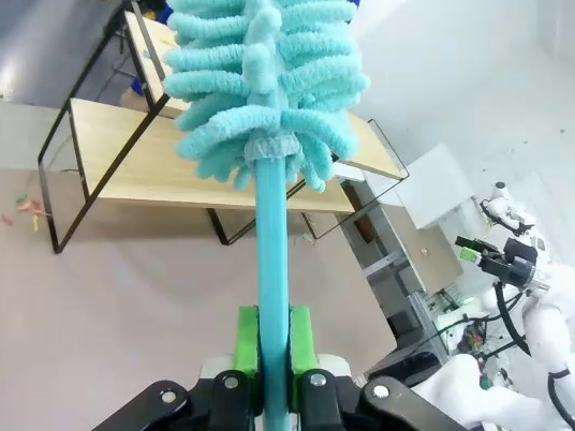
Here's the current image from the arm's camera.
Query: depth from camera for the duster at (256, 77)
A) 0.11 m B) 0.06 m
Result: A
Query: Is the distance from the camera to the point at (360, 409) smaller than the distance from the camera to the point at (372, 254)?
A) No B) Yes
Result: B
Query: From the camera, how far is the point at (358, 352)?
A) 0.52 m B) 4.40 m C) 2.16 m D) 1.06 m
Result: D
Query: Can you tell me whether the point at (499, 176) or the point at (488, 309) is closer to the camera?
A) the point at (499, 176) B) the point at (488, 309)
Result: B
